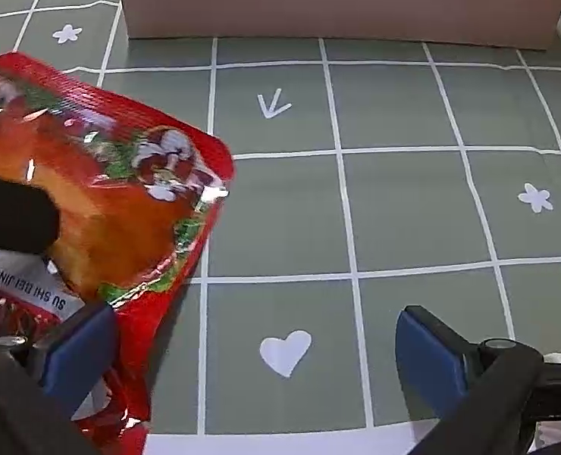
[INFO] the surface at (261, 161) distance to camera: 20.0 centimetres
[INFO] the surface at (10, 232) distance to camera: 13.3 centimetres
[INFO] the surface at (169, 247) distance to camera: 17.4 centimetres
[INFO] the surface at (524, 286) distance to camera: 17.3 centimetres
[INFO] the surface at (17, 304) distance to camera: 14.4 centimetres
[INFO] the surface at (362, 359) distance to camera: 16.1 centimetres
